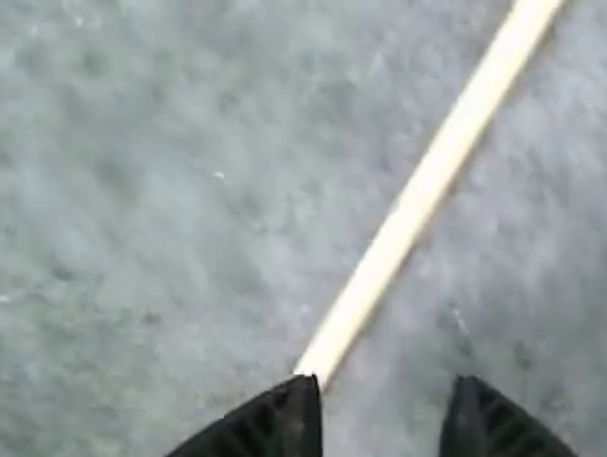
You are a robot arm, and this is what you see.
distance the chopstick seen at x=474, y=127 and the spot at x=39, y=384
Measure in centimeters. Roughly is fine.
Approx. 9 cm.
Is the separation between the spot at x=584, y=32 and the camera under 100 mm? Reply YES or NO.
NO.
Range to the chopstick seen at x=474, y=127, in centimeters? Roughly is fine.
Approx. 13 cm.
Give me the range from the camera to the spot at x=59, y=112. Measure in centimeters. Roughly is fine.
Approx. 14 cm.
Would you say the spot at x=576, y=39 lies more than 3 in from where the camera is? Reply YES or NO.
YES.
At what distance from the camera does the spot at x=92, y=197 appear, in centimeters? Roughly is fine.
Approx. 14 cm.
